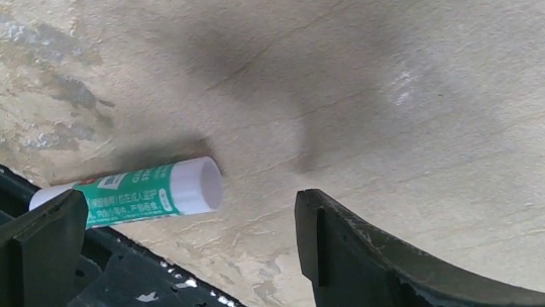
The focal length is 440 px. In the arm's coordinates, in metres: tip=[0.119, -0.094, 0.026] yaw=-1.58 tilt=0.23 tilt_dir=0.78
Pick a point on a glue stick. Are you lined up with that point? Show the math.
Glue stick: at (138, 194)
Spot straight below the gripper: (197, 193)
Error right in the picture ≈ -0.022 m
Error up in the picture ≈ -0.006 m
Picture right, in the arm's axes = (cos(yaw), sin(yaw)) = (cos(-1.58), sin(-1.58)) = (-0.009, -1.000)
Picture up, in the arm's axes = (-sin(yaw), cos(yaw)) = (1.000, -0.009)
Move = error right * picture right + error up * picture up = -0.022 * (-0.009, -1.000) + (-0.006) * (1.000, -0.009) = (-0.006, 0.022) m
New position = tip + move = (0.119, -0.094) + (-0.006, 0.022) = (0.113, -0.072) m
Length of the move = sqrt((-0.006)^2 + 0.022^2) = 0.023 m
Lined up (within 0.02 m)? 0.023 >= 0.02, so no
